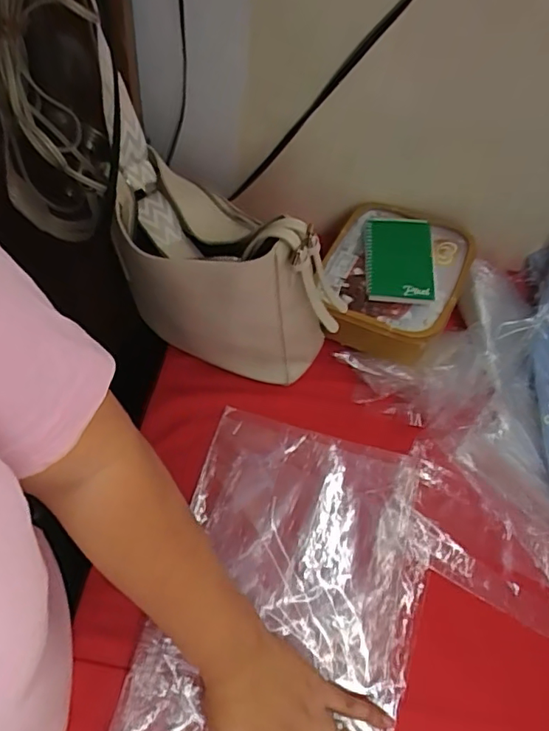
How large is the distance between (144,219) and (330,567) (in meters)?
0.405

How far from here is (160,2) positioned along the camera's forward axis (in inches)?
21.52

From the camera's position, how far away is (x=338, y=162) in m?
0.716

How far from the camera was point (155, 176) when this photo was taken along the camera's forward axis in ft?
1.895

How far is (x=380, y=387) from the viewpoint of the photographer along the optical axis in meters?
0.662

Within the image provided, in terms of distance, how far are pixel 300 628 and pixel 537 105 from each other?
0.570 metres

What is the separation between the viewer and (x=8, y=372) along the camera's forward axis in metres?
0.245

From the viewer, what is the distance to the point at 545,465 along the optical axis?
0.586m

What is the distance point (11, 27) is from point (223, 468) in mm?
438

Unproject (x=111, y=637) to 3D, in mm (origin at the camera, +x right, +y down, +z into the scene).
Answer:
(-151, 252, 505)

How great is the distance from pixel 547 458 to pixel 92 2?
606 millimetres

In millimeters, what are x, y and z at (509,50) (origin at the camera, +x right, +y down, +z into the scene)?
(200, -268, 462)

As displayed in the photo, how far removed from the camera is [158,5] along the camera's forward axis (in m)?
0.550

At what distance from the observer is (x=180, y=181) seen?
0.615m

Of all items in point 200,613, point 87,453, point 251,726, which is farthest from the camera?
point 251,726

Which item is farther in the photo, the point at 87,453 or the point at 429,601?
the point at 429,601

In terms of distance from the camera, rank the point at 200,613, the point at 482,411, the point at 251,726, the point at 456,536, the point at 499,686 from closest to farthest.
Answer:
1. the point at 200,613
2. the point at 251,726
3. the point at 499,686
4. the point at 456,536
5. the point at 482,411

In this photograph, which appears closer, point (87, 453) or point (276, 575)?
point (87, 453)

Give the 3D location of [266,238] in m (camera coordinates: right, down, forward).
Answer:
(-0.008, -0.117, 0.500)

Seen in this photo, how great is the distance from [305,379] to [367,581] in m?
0.240

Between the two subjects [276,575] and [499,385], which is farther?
[499,385]

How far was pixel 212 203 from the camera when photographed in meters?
0.608

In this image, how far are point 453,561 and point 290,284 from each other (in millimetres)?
331
